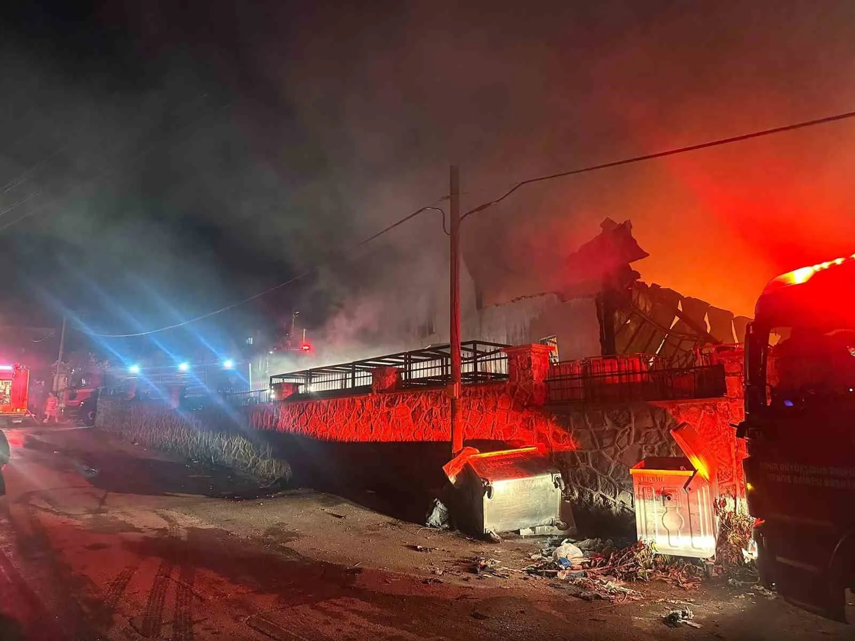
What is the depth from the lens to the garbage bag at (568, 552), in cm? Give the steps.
Opposite edges: (552, 552), (584, 558)
Actual span across the view: about 40.7 cm
Span in the image = sqrt((584 - 552)^2 + (558 - 552)^2) = 33 px
Focal length: about 520 px
Distance = focal length * actual span / span in the image = 520 * 40.7 / 33 = 641.3 cm
